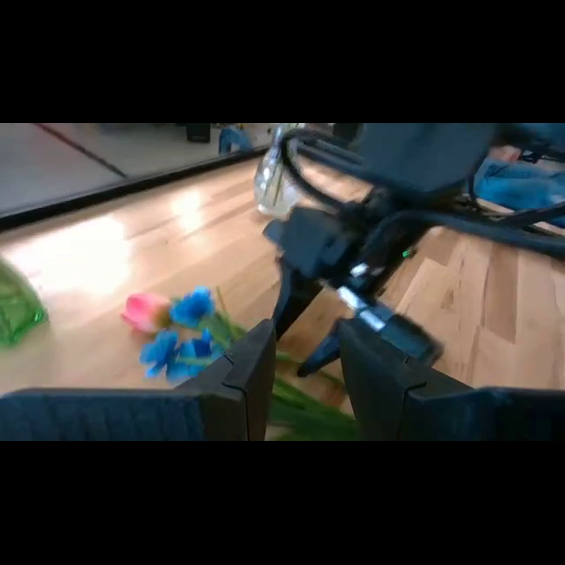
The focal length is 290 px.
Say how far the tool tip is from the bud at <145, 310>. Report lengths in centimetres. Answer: Looks like 18.9 centimeters.
